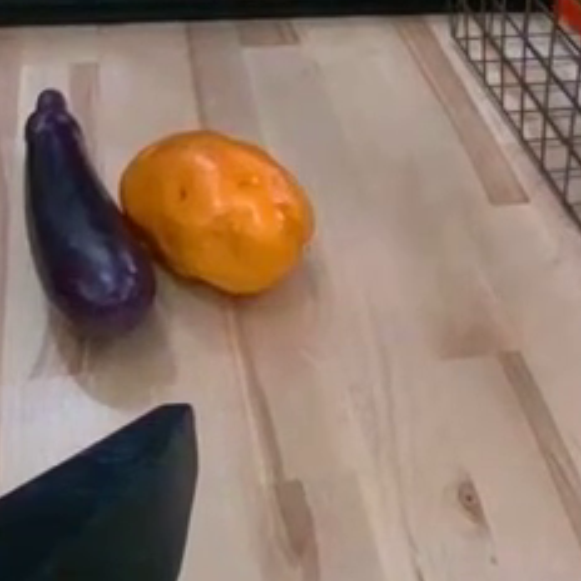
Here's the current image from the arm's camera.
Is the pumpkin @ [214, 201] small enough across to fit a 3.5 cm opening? No.
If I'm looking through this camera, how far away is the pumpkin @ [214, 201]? 33.7 cm.
